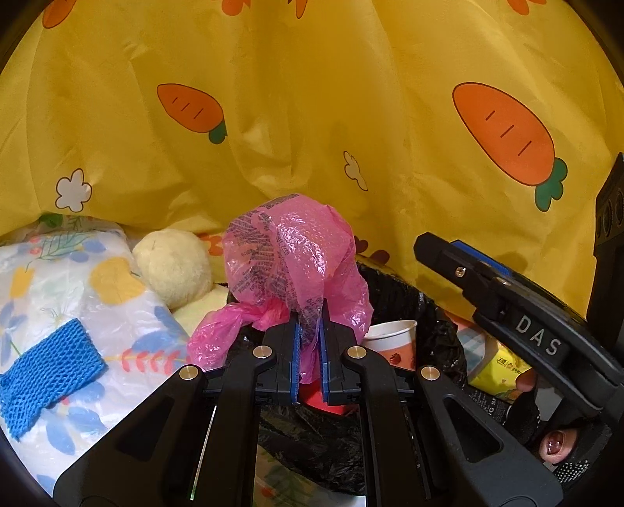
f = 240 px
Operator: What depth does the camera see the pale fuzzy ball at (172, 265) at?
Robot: The picture puts the pale fuzzy ball at (172, 265) at a depth of 11.2 inches.
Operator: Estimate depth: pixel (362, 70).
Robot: The camera sees pixel (362, 70) at a depth of 7.7 inches.
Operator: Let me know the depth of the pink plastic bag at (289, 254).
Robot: The pink plastic bag at (289, 254) is at a depth of 3.8 inches.
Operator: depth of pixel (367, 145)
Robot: The range from the camera to pixel (367, 145) is 10.4 inches.
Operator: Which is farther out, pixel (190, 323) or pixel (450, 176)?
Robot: Between pixel (190, 323) and pixel (450, 176), the greater distance from the camera belongs to pixel (190, 323).
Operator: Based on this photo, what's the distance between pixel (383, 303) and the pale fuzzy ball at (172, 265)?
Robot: In the real scene, pixel (383, 303) and the pale fuzzy ball at (172, 265) are separated by 11.5 inches, point to point.
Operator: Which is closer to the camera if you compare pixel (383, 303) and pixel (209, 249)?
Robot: Of pixel (383, 303) and pixel (209, 249), the lower depth value goes to pixel (383, 303).
